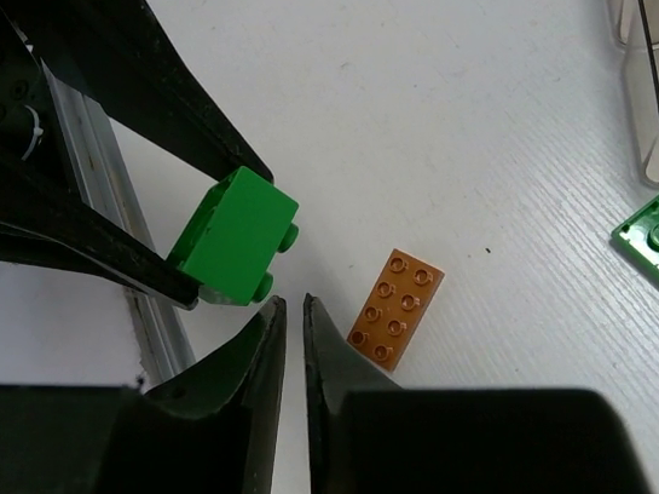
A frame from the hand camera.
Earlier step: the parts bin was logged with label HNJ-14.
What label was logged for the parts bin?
The parts bin was logged with label HNJ-14.

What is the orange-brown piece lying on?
A pale, whitish surface

what's the gap in depth from the point at (550, 269) to the point at (96, 344)
Use a full sentence.
Compared with the point at (550, 269), the point at (96, 344) is farther from the lens by 13.1 cm.

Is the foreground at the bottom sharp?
No, the dark parts at the very bottom look blurry.

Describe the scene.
A black gripper on the left holds a green toy brick above a pale surface. An orange-brown studded piece lies flat nearby, and part of another green piece shows at the right edge. A clear plastic object is partly visible in the upper right corner, and dark gripper fingers fill the bottom.

